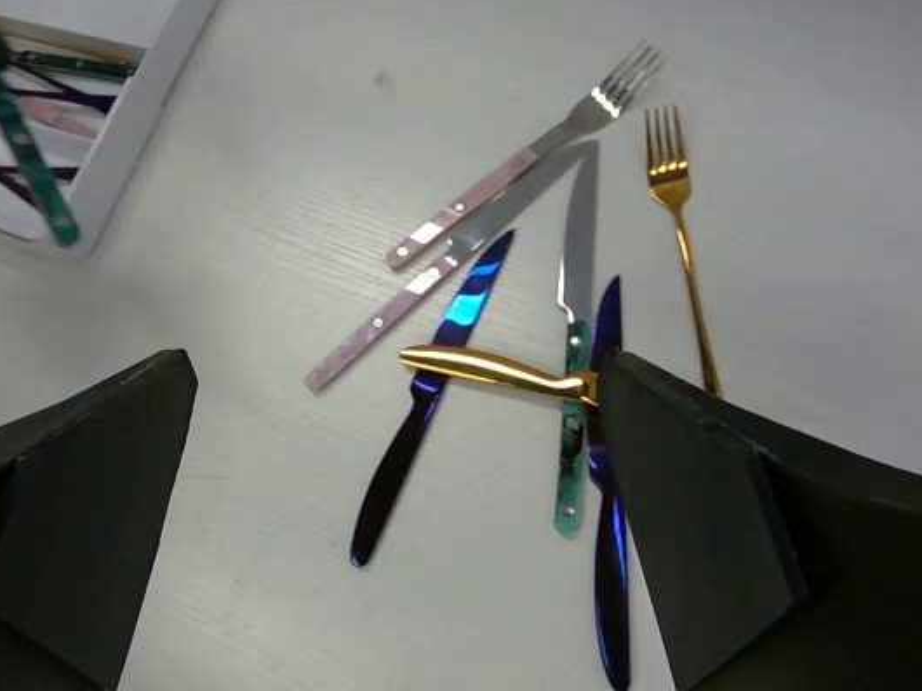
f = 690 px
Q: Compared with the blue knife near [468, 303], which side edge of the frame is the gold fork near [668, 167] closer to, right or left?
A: right
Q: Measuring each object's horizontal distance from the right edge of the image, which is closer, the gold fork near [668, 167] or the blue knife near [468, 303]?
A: the gold fork
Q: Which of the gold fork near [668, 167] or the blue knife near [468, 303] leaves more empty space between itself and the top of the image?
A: the blue knife
